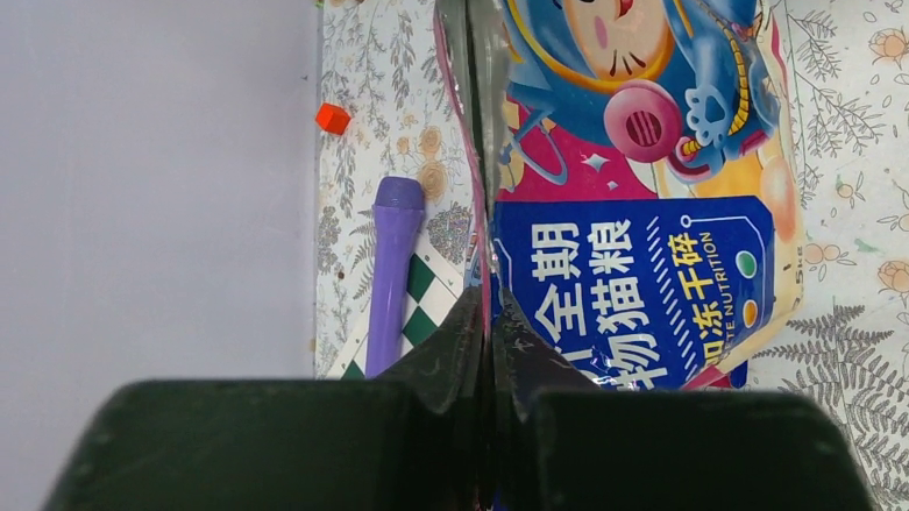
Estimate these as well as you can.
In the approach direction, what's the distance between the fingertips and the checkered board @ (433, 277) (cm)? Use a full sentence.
For the fingertips to be even with the checkered board @ (433, 277), the arm must advance 20.4 centimeters.
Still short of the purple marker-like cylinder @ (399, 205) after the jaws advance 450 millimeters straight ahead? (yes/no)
No.
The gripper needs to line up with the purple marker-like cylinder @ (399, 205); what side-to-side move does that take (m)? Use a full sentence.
Compared with the fingertips, the purple marker-like cylinder @ (399, 205) sits off to the side by 0.089 meters left.
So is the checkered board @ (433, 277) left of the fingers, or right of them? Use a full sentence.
Relative to the gripper, the checkered board @ (433, 277) is on the left.
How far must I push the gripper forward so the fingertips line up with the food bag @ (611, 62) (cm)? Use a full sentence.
Looking down the gripper's axis, the fingertips are behind the food bag @ (611, 62) by 9.1 centimeters.
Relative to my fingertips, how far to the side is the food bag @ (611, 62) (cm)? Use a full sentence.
Relative to the jaws, the side-to-side position of the food bag @ (611, 62) is 4.6 centimeters right.
